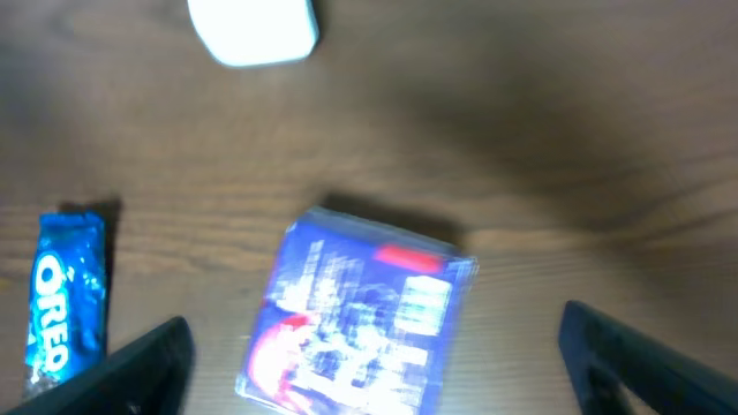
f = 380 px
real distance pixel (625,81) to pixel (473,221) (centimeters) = 16.5
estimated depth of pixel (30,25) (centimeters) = 36.5
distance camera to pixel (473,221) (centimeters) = 28.8
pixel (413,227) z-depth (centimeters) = 29.2
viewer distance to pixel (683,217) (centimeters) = 27.1
